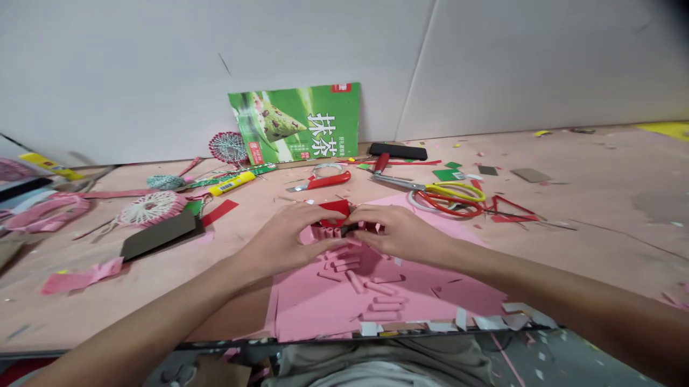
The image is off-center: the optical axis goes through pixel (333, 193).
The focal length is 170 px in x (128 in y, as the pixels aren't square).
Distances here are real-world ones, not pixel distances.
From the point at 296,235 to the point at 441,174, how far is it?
0.42 meters

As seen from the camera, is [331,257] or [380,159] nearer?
[331,257]

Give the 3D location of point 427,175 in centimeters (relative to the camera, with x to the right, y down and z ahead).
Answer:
(24.4, -6.1, 44.1)

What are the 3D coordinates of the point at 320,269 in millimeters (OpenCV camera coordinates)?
(-21, 159, 265)

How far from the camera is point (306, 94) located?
0.42 metres

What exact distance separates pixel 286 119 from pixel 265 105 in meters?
0.06

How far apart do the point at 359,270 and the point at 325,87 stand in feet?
1.73

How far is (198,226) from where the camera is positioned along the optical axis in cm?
35.6

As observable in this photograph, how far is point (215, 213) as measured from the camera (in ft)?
1.26

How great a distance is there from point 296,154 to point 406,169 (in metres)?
0.32

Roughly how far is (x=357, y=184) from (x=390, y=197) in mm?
89

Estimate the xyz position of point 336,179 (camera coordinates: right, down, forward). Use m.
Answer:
(0.008, -0.047, 0.440)

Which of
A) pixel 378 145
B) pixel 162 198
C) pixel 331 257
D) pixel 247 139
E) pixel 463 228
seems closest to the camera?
pixel 331 257

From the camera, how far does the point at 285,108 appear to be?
1.441 feet

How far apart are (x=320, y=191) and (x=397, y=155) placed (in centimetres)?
28.3

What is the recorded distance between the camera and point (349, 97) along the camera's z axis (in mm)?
428

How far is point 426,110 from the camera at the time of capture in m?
0.48

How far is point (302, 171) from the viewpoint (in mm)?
486

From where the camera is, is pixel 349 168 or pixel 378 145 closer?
pixel 349 168

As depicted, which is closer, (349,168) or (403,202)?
(403,202)

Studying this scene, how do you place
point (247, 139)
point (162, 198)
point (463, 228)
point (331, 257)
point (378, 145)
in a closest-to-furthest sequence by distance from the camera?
1. point (331, 257)
2. point (463, 228)
3. point (162, 198)
4. point (247, 139)
5. point (378, 145)

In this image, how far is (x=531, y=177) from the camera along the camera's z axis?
0.41 meters

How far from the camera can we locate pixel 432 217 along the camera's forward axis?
33.2 cm
